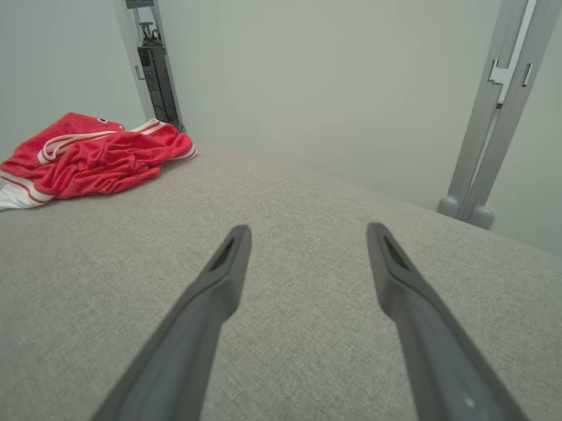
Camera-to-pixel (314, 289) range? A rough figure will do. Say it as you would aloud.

twenty-two centimetres

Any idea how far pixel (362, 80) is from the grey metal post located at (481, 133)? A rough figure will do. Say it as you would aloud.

twenty-six centimetres

